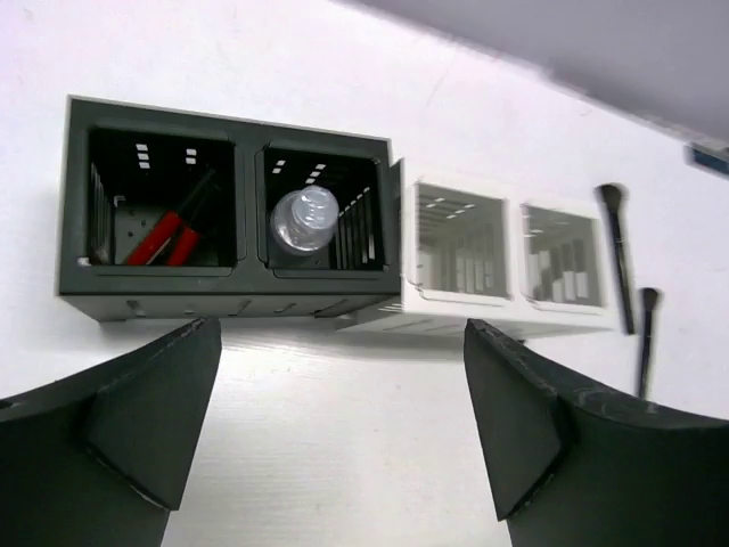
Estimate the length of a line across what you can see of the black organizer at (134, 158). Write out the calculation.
Actual span: about 18.6 cm
Edge pixels: (64, 207), (398, 226)
Span in the image = sqrt((398 - 64)^2 + (226 - 207)^2) = 335 px
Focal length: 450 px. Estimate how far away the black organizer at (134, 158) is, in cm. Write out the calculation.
Depth = focal length * actual span / span in the image = 450 * 18.6 / 335 = 25.0 cm
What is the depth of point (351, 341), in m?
0.403
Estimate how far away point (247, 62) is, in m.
0.418
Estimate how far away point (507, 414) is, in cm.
10.5
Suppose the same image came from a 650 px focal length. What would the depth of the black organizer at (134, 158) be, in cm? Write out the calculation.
Depth = focal length * actual span / span in the image = 650 * 18.6 / 335 = 36.1 cm
